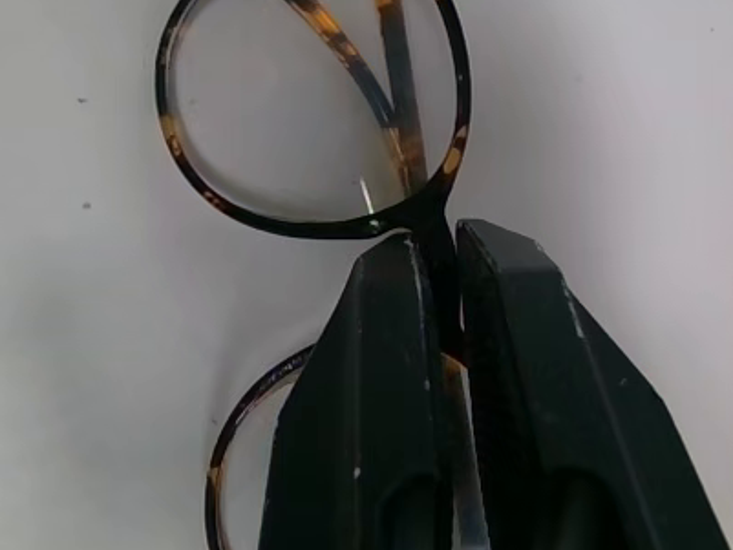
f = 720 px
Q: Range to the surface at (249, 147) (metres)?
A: roughly 0.114 m
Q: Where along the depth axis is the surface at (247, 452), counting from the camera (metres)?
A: roughly 0.110 m
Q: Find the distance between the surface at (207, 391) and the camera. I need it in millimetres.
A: roughly 109 mm
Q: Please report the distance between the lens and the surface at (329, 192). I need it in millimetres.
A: roughly 119 mm
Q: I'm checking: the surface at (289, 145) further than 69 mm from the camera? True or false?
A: true
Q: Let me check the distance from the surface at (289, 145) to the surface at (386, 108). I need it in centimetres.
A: roughly 1.8 cm
